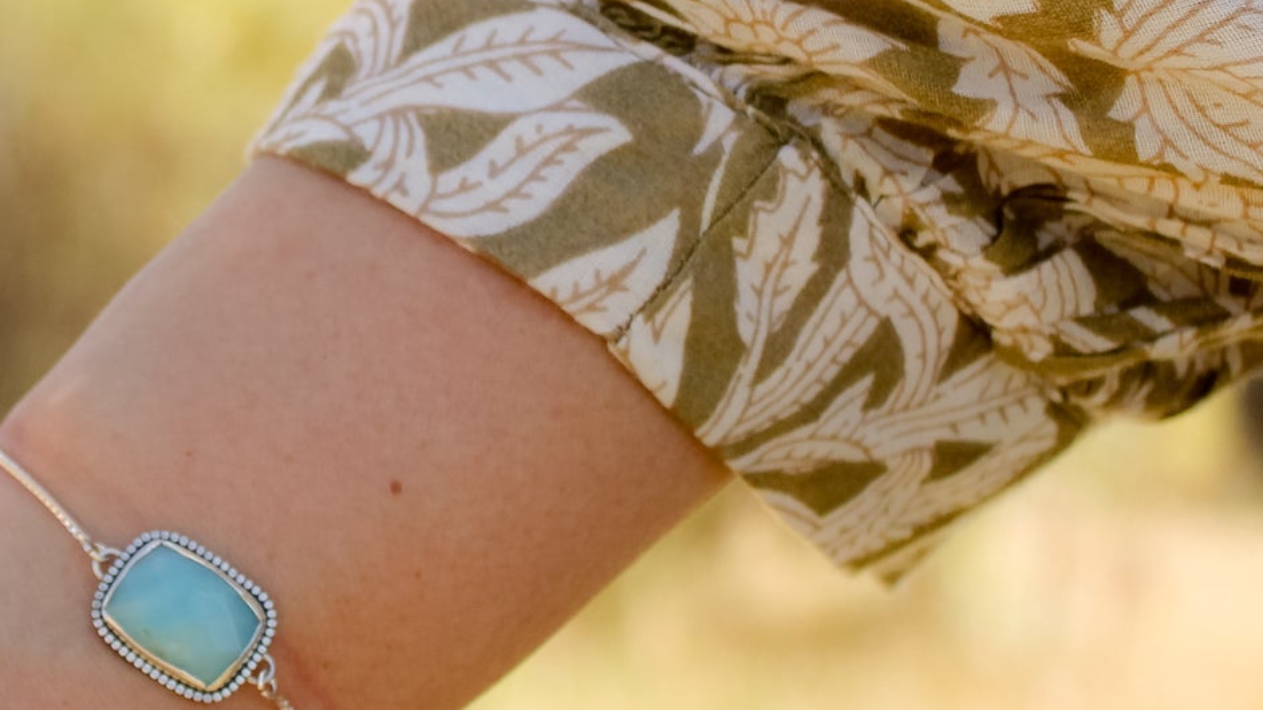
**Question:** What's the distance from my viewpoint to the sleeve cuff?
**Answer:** 31.1 centimeters

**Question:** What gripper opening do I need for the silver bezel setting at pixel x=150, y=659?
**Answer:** 1.4 centimeters

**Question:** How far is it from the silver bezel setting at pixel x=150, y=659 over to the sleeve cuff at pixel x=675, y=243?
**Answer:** 7.1 centimeters

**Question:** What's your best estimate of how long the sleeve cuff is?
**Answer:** 8.8 centimeters

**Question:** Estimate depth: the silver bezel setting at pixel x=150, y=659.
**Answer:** 29.9 centimeters

